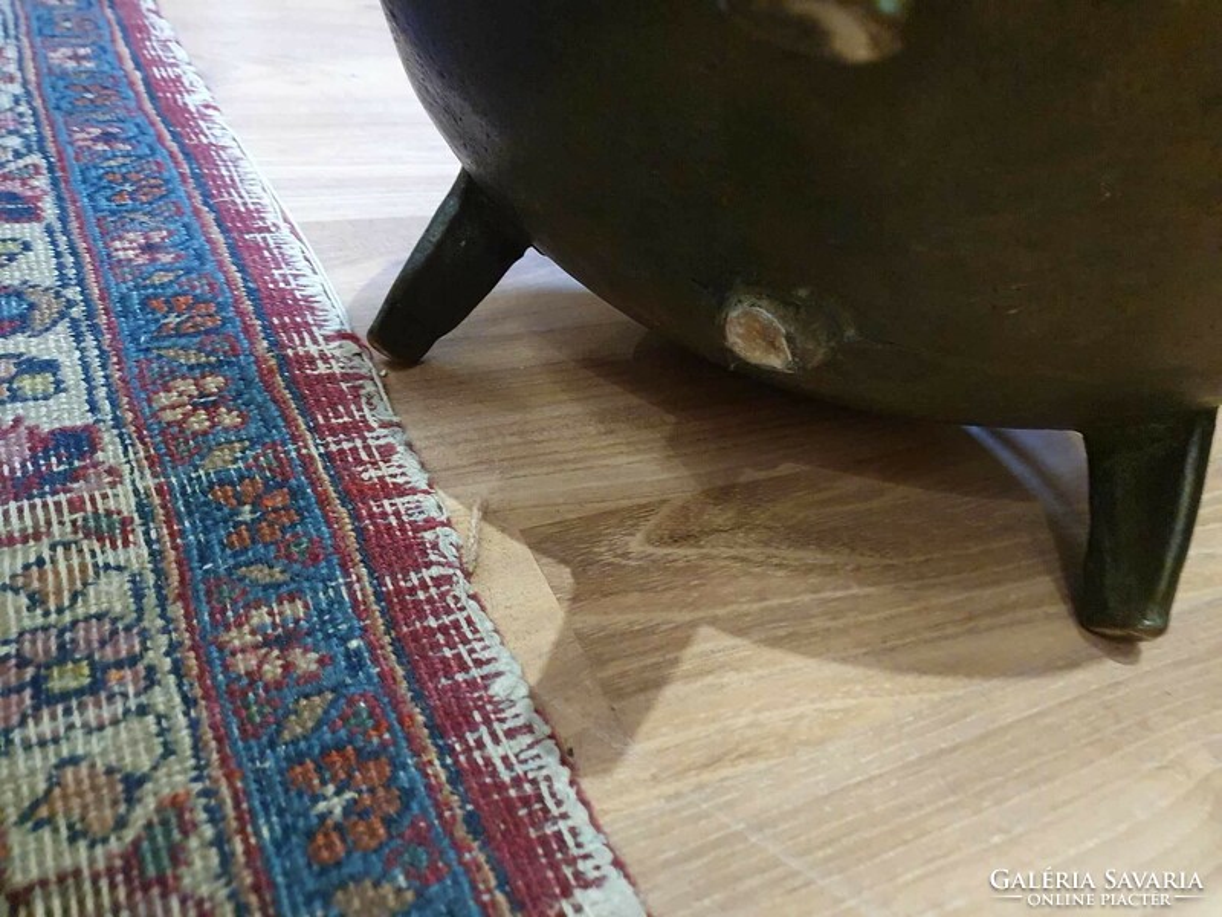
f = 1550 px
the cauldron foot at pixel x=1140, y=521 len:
6 cm
